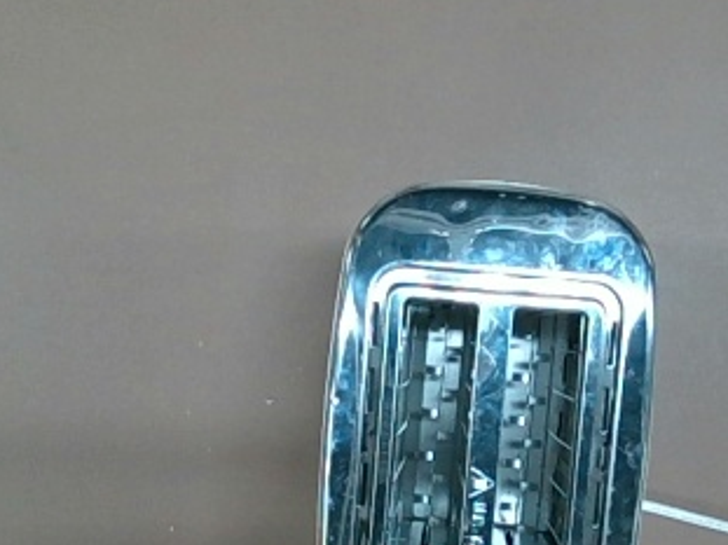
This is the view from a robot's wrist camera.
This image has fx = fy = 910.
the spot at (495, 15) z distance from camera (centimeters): 61.5
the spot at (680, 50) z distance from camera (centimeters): 60.2
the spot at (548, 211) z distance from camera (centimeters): 42.7
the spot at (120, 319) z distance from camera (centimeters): 62.6
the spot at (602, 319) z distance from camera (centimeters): 42.0
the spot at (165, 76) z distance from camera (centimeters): 63.4
